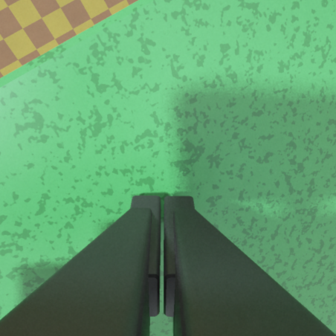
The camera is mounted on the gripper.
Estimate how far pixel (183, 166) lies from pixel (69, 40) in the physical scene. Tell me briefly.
About 0.045 m, straight-line.
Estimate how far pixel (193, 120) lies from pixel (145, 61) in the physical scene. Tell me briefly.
About 0.021 m, straight-line.
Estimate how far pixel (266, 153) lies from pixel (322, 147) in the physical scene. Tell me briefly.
About 0.022 m, straight-line.
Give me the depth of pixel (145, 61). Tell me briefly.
0.071 m from the camera.
